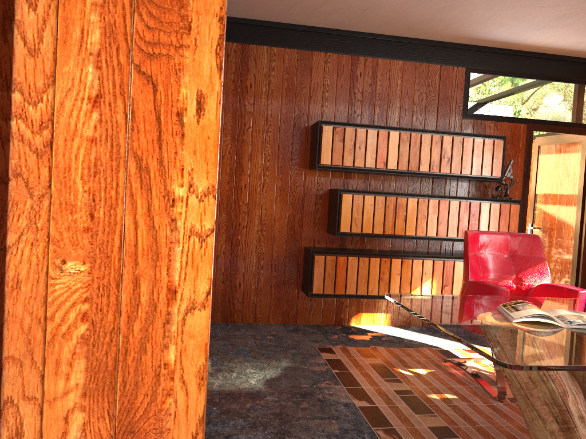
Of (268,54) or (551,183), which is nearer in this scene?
(268,54)

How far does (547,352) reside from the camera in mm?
1719

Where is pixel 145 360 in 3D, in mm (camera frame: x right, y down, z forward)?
(-255, 244, 880)

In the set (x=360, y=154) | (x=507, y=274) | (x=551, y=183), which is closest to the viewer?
(x=507, y=274)

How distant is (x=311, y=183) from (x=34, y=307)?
3650 mm

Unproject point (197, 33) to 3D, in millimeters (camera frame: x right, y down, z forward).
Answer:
(-162, -318, 865)

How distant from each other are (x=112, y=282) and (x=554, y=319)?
2.02 meters

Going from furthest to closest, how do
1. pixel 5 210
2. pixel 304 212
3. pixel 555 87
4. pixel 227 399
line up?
pixel 555 87 → pixel 304 212 → pixel 227 399 → pixel 5 210

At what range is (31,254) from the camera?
84 cm

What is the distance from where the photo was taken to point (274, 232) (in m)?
4.39

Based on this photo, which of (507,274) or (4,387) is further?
(507,274)

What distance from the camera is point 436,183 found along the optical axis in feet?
15.1

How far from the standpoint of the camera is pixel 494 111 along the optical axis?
468cm

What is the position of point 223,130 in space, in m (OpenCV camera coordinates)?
(-0.59, -0.75, 4.27)

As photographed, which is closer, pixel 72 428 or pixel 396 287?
pixel 72 428

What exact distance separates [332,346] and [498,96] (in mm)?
2759

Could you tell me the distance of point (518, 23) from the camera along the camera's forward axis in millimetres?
3975

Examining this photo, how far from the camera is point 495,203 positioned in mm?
4392

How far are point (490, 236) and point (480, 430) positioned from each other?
1.46m

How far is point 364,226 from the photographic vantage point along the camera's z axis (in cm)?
418

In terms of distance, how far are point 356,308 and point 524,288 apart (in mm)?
1507

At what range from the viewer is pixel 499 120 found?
15.4 ft

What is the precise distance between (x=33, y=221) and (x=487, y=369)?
3.36 m
